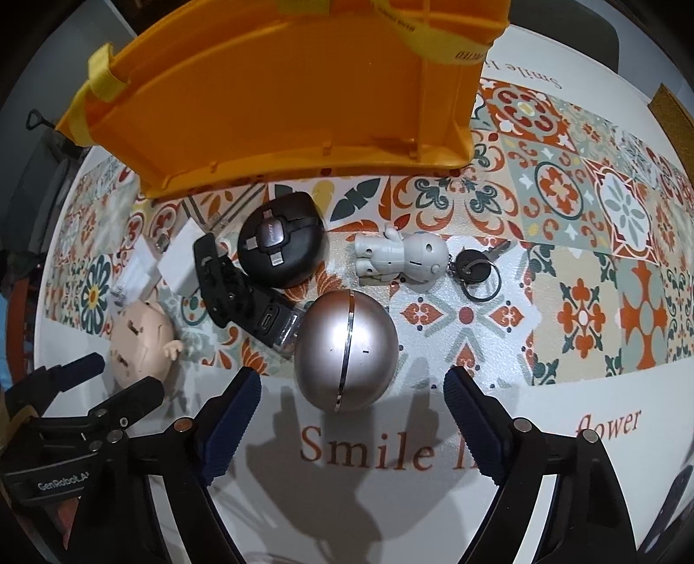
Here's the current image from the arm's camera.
Prompt: If the photo were a map with north at the top, would the silver egg at 347,352 be south of the key at 477,265?
A: no
B: yes
Response: B

Prompt: If a sideways scanning beam hits the key at 477,265 after the silver egg at 347,352, is it travelling toward the left or right?
A: right
B: left
Response: A

Prompt: Swiping on a touchscreen showing this image from the key at 477,265 straight over to the silver egg at 347,352, would the swipe go left or right?
A: right
B: left
Response: B

